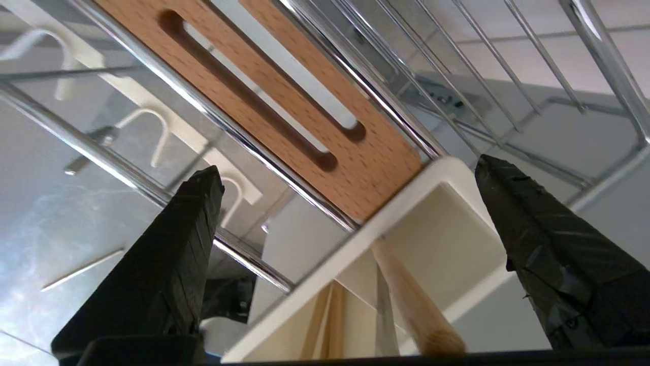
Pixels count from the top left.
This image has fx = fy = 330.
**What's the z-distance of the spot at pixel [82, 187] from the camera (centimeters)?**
74.7

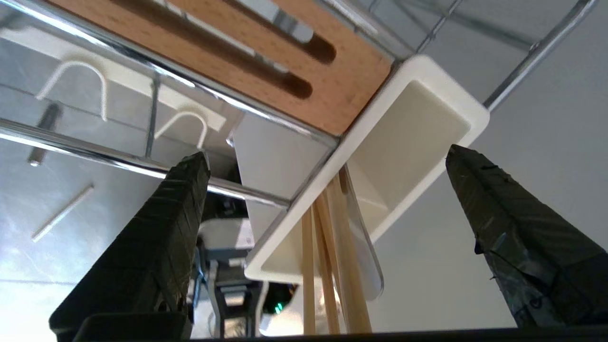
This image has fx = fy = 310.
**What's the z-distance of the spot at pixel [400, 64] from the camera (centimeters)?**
16.0

